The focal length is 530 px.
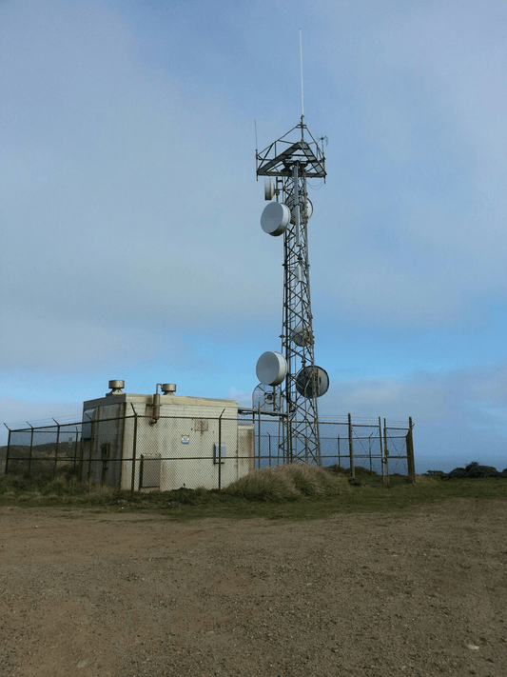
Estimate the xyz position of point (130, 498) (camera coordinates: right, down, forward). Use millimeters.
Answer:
(-3268, 4257, 13992)

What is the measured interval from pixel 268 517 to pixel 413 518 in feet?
10.1

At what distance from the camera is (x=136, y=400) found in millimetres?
17406

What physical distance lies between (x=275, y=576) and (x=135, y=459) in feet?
31.3

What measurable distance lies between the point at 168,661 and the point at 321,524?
6577mm

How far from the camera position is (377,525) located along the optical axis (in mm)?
9953

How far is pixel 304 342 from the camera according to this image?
22.7m

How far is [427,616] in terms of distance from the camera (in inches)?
197

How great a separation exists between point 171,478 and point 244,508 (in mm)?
5116

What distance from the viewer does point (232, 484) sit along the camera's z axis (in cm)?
1550

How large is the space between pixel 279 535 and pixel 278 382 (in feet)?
41.2

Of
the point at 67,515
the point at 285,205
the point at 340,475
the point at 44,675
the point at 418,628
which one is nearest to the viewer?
the point at 44,675

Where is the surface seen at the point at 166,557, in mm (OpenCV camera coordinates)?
(-1221, 3086, 7410)

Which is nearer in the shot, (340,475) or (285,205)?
(340,475)

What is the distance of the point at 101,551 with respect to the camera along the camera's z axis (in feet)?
25.7

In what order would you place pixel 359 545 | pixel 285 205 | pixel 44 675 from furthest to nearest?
pixel 285 205 > pixel 359 545 > pixel 44 675

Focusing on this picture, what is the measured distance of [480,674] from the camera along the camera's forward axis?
3898 millimetres

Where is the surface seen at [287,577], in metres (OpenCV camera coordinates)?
(0.41, 2.87, 6.32)

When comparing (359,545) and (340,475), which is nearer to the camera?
(359,545)

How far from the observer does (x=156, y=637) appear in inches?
182

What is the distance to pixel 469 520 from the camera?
1020cm

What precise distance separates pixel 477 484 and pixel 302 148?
54.1ft

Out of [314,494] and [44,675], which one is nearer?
[44,675]
